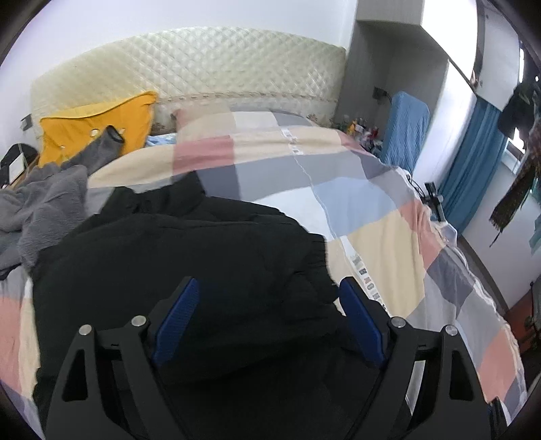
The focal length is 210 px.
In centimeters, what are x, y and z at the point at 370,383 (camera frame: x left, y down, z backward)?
(-14.2, 22.3, -19.5)

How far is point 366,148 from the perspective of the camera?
1.166 meters

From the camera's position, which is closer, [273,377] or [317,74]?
[273,377]

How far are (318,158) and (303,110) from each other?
1.733ft

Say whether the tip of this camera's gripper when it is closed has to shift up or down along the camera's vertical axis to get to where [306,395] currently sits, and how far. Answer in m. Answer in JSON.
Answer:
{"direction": "down", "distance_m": 0.171}

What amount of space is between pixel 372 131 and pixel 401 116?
0.424m

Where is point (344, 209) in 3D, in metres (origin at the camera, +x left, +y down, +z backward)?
(-0.191, -0.032, -0.492)

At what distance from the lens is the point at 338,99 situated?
1.016 meters

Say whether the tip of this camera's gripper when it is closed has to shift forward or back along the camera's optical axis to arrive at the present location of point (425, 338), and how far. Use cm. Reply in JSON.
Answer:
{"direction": "back", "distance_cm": 7.4}

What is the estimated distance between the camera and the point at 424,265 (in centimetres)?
38.3

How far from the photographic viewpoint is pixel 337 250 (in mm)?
410

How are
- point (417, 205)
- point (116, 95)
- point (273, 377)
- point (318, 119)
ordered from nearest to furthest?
1. point (273, 377)
2. point (417, 205)
3. point (116, 95)
4. point (318, 119)

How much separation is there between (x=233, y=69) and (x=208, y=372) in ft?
3.381

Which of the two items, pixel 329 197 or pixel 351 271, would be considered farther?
pixel 329 197

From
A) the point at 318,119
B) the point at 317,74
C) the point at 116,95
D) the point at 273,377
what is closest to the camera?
the point at 273,377

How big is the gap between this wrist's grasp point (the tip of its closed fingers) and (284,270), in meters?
0.084

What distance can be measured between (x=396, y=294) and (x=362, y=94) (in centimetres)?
122.5

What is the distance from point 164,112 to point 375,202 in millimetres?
919

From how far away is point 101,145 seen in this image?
1.706 feet

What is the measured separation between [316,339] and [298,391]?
0.257 feet

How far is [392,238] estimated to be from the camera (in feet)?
1.461

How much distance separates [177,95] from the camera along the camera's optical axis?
2.407 ft

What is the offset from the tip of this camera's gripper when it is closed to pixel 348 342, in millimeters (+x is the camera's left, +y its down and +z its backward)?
(-114, 135, -113)

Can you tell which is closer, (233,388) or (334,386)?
(233,388)

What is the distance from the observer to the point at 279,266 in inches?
8.30

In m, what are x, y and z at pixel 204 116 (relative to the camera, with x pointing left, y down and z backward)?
(0.249, -0.416, -0.712)

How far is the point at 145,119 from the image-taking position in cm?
64.3
